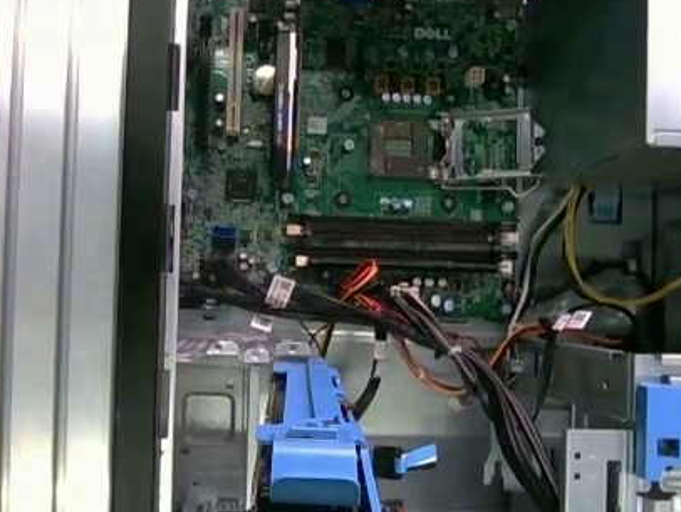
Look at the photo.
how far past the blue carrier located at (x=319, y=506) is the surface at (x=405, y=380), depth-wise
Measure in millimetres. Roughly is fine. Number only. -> 357
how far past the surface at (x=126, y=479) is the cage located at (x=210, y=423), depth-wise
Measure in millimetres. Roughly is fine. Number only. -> 171
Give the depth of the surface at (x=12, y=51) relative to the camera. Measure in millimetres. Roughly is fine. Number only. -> 457
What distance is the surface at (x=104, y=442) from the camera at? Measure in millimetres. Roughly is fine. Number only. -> 447
